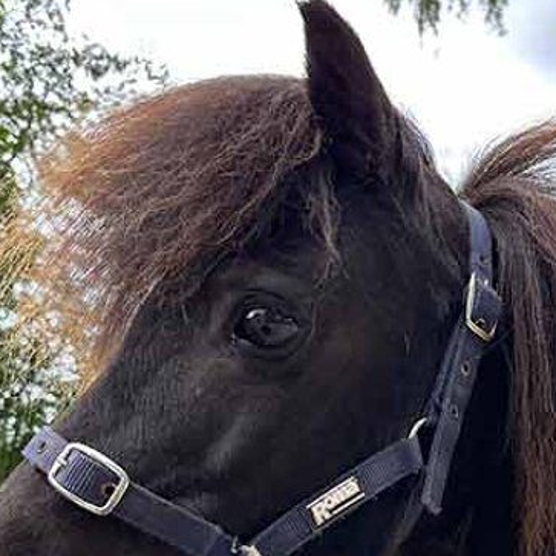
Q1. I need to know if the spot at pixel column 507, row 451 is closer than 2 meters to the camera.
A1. Yes.

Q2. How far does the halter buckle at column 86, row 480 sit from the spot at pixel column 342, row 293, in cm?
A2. Approximately 17.9 centimeters.

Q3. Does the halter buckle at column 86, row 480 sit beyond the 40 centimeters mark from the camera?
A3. Yes.

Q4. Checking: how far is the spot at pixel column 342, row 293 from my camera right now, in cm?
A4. Approximately 89.0 centimeters.

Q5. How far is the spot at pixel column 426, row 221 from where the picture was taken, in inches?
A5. Approximately 36.4 inches.

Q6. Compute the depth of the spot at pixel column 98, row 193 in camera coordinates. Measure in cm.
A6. Approximately 92.2 centimeters.

